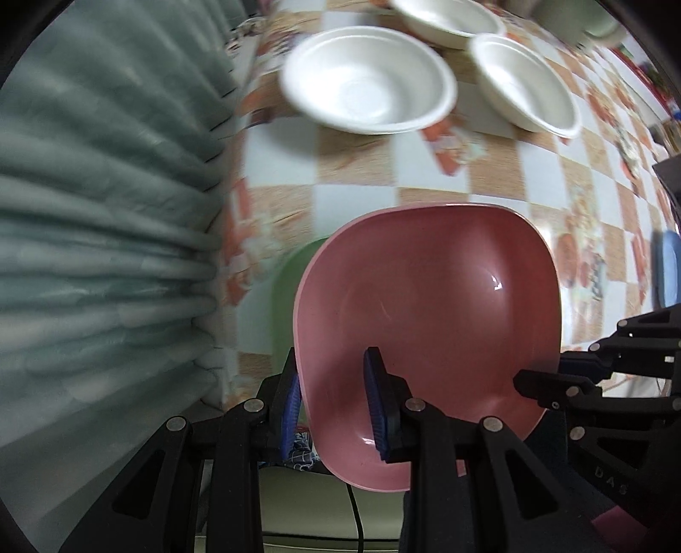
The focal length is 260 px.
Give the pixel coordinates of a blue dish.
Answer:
[670,267]

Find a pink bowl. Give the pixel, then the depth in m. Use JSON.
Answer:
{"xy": [430, 306], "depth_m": 0.129}

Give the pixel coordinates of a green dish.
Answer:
(289, 289)

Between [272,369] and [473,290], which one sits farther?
[272,369]

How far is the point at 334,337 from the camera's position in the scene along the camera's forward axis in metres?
0.126

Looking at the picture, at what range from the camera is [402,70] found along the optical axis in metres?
0.173

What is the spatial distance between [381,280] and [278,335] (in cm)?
10.7

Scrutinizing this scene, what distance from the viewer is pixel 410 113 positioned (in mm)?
180

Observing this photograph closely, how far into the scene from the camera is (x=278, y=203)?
19.6 centimetres

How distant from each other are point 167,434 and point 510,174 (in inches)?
11.28

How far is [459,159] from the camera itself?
0.187 meters

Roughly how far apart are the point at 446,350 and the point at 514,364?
0.168 ft

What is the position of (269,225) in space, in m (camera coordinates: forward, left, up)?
(0.197, 0.053, 0.050)

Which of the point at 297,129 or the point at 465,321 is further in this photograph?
the point at 297,129

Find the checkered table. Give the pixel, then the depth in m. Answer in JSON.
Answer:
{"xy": [357, 169], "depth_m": 0.194}

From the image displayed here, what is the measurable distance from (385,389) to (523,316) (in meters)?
0.102

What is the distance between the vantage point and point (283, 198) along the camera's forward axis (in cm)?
19.6

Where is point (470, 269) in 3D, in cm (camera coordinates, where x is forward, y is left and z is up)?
(12.7, -7.2, 1.1)

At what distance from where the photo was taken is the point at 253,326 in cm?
20.1

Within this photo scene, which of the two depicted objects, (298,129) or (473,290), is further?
(298,129)

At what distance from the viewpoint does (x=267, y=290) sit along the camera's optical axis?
0.198 metres

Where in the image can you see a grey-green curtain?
(98, 212)

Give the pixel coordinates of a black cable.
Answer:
(354, 506)
